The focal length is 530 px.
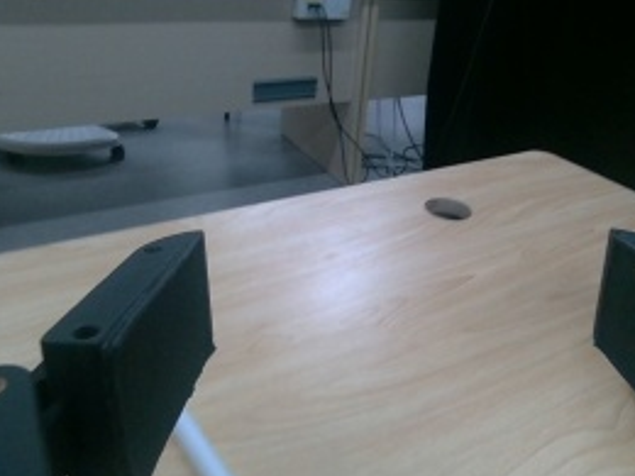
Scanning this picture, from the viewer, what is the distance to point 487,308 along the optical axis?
15.84 inches

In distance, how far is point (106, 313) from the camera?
71 millimetres

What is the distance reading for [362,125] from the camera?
174.4cm

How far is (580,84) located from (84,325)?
1.396 metres

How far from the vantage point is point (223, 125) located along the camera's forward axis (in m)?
2.288

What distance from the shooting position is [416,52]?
1.698 meters

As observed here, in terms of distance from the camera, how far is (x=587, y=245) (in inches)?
19.44

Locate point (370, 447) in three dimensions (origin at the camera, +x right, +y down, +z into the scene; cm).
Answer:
(2.9, 11.6, 29.2)

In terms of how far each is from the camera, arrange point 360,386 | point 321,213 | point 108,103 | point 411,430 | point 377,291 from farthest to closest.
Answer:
1. point 108,103
2. point 321,213
3. point 377,291
4. point 360,386
5. point 411,430

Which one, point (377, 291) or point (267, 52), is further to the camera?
point (267, 52)

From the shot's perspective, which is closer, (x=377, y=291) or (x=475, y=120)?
(x=377, y=291)

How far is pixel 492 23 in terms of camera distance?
4.427 feet

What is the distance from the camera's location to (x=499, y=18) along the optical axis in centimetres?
134.3

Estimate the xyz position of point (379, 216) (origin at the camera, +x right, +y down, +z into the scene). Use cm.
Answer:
(6.1, -2.2, 51.3)

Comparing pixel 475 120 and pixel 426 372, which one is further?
pixel 475 120

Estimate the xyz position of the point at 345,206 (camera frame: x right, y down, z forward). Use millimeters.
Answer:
(29, -32, 529)

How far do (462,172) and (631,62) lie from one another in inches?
29.71

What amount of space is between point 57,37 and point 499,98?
1.139m

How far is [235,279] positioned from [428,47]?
4.956ft

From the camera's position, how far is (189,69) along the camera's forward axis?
1.414m

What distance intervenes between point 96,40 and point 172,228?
3.325 feet

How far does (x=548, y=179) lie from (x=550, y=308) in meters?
0.264

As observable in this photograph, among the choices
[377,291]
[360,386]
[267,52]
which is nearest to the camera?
[360,386]
